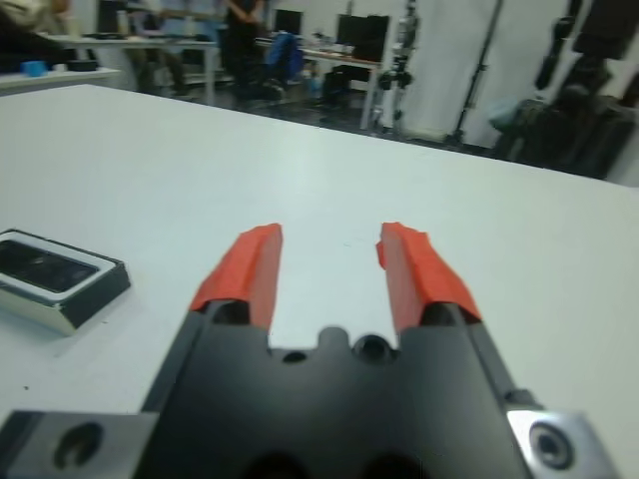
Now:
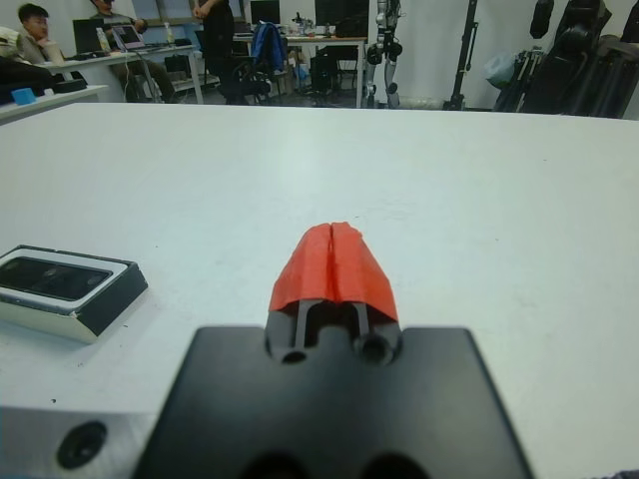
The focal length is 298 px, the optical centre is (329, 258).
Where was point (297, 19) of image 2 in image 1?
[317, 34]
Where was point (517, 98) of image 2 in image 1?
[515, 142]
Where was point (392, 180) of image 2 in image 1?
[382, 211]
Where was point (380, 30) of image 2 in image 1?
[396, 59]
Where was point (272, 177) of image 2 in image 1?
[268, 191]
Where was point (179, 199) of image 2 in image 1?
[175, 200]
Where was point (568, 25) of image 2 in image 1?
[569, 82]
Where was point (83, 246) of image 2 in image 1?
[73, 236]
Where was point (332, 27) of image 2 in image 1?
[350, 47]
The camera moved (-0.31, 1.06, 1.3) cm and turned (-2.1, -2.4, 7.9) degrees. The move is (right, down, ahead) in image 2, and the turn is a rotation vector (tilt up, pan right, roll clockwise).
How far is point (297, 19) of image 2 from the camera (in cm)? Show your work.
In image 1: (317, 34)
Lens distortion: small
Corrected for the turn = (317, 34) rotated by (2.1, 2.4, -7.9) degrees = (297, 20)
Shift in y = 20 - 19 = 1 px, too small to triangulate
Estimated depth ≈ 276.0 cm
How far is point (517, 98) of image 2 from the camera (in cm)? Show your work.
In image 1: (515, 142)
Lens distortion: small
Corrected for the turn = (515, 142) rotated by (2.1, 2.4, -7.9) degrees = (517, 99)
Shift in y = 99 - 98 = 1 px, too small to triangulate
Estimated depth ≈ 187.0 cm
